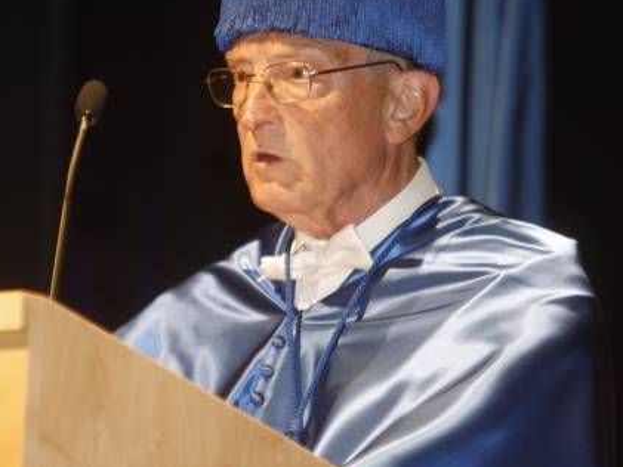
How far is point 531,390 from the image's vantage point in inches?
247

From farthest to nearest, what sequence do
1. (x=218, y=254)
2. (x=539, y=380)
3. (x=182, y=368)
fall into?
(x=218, y=254), (x=182, y=368), (x=539, y=380)

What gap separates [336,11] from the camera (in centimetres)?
707

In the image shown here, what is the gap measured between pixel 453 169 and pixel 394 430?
231 centimetres

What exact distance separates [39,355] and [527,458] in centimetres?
250

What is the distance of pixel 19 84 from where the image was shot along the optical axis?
30.7 ft

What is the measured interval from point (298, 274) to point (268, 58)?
47cm

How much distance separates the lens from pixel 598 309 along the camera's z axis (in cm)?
656

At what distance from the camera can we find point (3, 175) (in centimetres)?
931

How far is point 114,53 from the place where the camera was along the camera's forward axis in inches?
367

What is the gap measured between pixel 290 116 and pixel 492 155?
3.92 ft

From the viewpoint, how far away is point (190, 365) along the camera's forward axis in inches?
291

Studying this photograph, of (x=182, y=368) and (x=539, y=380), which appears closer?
(x=539, y=380)

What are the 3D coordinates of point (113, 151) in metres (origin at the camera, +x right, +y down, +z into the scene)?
(-0.53, -0.22, 9.24)

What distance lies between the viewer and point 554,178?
8.23 metres

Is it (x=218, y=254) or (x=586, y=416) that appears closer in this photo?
(x=586, y=416)

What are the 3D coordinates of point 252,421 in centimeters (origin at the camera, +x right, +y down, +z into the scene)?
(-8, 25, 460)

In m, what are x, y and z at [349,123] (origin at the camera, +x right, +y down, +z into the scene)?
(0.08, -0.23, 7.15)

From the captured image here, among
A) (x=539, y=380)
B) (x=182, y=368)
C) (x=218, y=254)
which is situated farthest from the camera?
(x=218, y=254)

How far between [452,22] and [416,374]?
7.15 ft

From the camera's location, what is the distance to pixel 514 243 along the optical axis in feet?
22.5

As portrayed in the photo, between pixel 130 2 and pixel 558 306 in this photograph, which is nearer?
pixel 558 306

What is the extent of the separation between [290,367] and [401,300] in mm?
264
